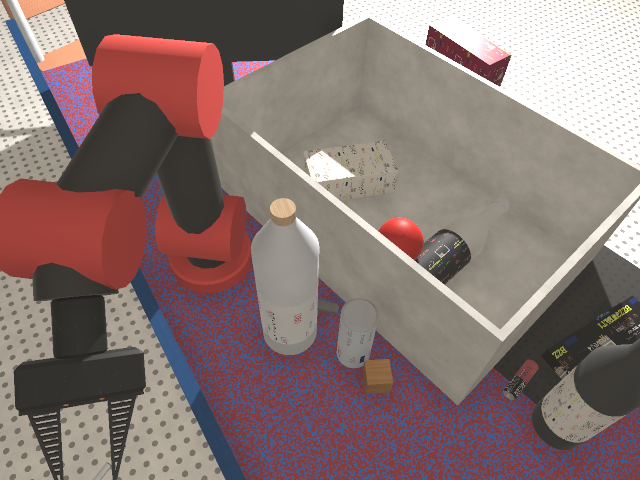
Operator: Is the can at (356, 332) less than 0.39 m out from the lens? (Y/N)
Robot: N
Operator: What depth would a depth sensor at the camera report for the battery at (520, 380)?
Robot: 0.774 m
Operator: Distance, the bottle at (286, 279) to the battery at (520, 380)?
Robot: 0.407 m
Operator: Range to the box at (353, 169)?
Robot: 0.972 m
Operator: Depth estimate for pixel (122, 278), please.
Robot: 0.561 m
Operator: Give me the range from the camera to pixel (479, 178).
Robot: 1.024 m
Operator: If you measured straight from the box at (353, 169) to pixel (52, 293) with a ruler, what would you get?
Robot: 0.597 m
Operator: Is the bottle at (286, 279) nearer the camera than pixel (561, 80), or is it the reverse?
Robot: the bottle at (286, 279)
